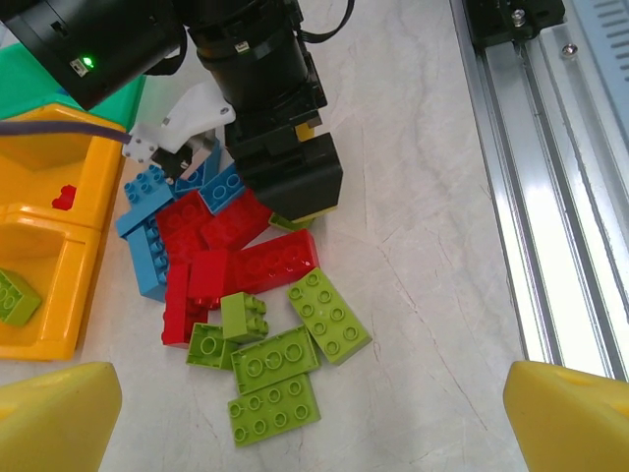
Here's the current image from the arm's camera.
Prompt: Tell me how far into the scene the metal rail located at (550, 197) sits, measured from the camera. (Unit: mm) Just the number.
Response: 269

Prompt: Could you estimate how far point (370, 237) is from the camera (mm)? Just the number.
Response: 303

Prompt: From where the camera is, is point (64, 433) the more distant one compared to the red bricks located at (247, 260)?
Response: No.

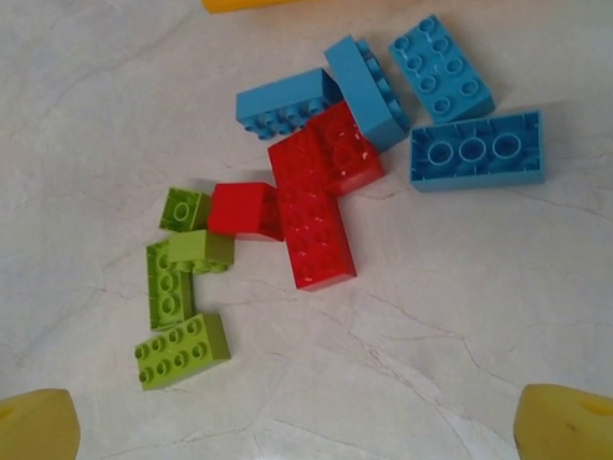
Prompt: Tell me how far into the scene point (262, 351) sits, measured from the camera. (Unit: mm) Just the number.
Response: 309

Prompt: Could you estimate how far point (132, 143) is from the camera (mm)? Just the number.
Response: 410

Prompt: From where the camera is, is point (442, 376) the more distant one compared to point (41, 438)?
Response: Yes.

